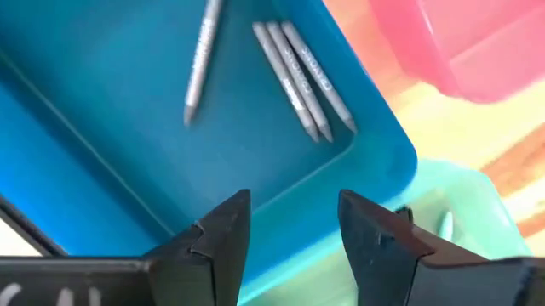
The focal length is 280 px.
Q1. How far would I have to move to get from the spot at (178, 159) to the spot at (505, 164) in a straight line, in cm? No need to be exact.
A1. ~25 cm

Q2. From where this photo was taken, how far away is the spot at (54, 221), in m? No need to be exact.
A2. ~0.16 m

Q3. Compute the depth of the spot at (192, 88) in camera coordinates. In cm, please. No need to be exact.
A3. ~19 cm

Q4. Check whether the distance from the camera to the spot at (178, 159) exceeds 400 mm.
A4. no

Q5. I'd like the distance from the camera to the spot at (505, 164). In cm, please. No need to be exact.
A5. ~21 cm

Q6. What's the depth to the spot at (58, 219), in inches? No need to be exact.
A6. ~6 in

